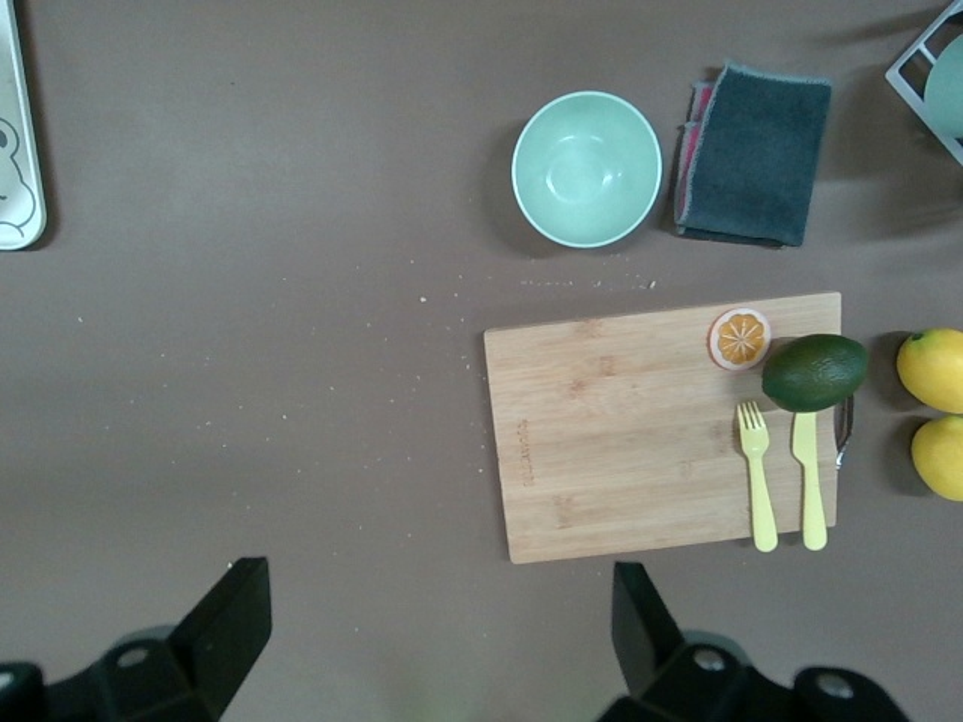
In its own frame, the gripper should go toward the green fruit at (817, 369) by 29.1 cm to the right and 1.8 cm up.
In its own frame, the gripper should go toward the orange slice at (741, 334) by 24.7 cm to the right and 4.3 cm up.
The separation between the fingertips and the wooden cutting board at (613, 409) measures 40.5 cm.
